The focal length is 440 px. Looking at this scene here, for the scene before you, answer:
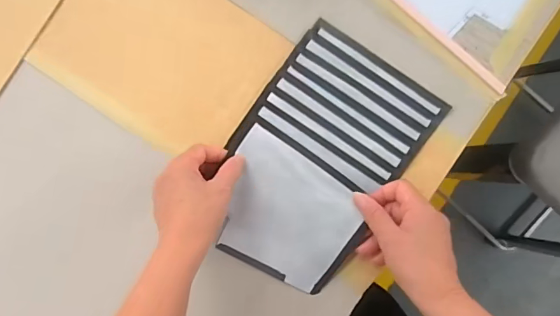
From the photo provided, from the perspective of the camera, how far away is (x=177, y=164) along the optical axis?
0.426 m

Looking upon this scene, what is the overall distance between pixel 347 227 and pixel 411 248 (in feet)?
0.271

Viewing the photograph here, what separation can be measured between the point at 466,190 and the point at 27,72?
43.00 inches

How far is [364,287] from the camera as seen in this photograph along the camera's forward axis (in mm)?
474

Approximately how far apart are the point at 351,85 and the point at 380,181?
0.358 ft

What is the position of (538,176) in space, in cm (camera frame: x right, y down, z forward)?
(41.0, 3.0, 70.1)

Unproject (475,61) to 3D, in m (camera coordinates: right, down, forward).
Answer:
(0.209, -0.103, 0.472)

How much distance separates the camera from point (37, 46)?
489 mm

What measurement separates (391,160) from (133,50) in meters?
0.312

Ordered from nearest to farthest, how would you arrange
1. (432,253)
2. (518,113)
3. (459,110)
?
(432,253)
(459,110)
(518,113)

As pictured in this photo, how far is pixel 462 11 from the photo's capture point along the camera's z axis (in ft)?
1.565

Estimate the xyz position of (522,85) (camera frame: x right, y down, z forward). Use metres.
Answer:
(0.625, -0.186, 1.137)

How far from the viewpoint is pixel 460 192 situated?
1224 millimetres

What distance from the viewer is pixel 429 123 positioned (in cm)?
47.3

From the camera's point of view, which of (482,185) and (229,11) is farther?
(482,185)

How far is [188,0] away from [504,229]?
1.033m

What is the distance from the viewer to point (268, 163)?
479mm

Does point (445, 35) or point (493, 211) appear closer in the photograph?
point (445, 35)

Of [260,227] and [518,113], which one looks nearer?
[260,227]

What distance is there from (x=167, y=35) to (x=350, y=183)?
10.41 inches

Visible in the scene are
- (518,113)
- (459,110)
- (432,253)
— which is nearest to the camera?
(432,253)

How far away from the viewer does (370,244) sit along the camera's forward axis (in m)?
0.461

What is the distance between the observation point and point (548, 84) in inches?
43.19
